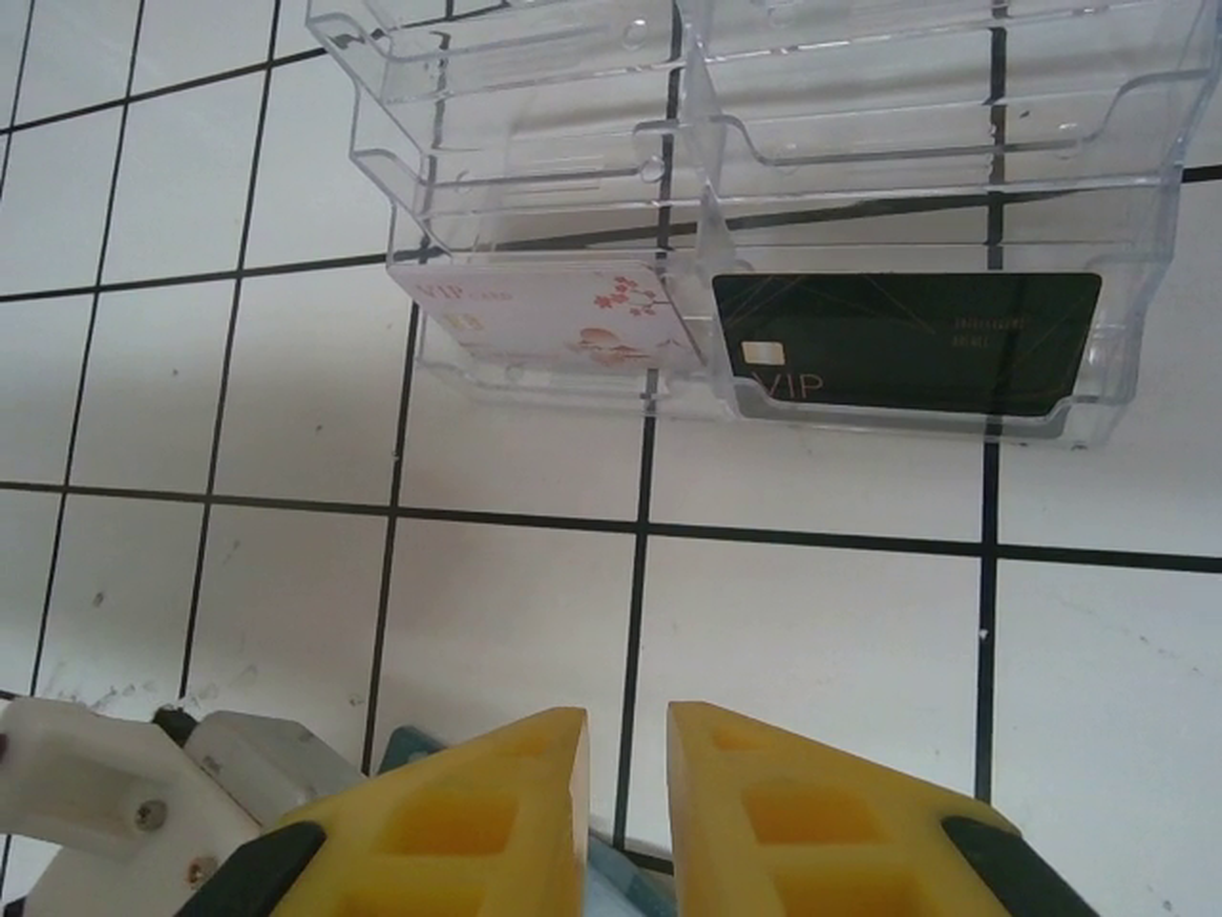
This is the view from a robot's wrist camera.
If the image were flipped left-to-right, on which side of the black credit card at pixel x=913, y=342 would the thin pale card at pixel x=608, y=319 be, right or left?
right

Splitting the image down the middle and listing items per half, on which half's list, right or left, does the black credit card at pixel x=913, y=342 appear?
right

